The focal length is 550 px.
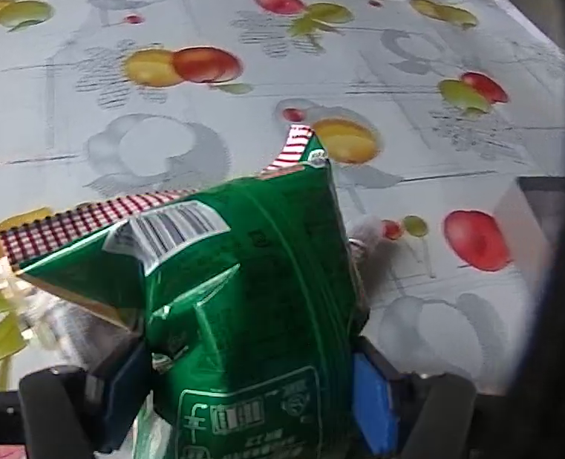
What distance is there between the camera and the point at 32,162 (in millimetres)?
341

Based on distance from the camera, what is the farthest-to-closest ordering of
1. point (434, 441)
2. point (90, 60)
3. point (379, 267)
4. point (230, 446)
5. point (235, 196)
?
1. point (90, 60)
2. point (379, 267)
3. point (235, 196)
4. point (230, 446)
5. point (434, 441)

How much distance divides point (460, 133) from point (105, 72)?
30.4 centimetres

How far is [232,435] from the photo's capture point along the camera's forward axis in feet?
0.402

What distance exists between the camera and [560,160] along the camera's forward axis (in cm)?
46.6

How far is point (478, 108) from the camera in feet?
1.616

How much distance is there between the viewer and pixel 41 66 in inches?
16.23

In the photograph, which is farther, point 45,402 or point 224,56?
point 224,56

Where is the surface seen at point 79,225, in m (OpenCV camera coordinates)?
(-0.052, -0.001, 0.136)

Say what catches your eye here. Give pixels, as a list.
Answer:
- white box [534,203]

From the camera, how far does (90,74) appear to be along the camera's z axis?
0.414m

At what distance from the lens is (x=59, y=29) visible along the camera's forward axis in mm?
452

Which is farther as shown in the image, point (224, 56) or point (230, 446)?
point (224, 56)

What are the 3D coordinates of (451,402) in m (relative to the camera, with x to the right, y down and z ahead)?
(0.031, 0.032, 0.095)

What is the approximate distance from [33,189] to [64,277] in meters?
0.226

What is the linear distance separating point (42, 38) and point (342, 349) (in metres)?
0.427

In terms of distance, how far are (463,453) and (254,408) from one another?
0.060 metres

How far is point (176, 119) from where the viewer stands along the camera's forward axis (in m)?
0.395
